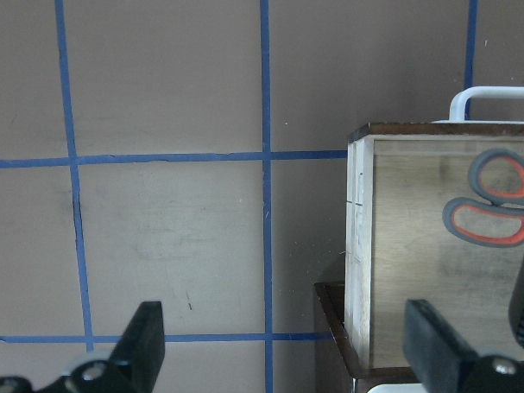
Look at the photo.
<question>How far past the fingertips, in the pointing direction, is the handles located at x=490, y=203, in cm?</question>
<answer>About 22.2 centimeters along the axis.</answer>
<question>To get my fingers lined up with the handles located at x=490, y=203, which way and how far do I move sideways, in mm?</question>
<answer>Around 202 millimeters right.</answer>
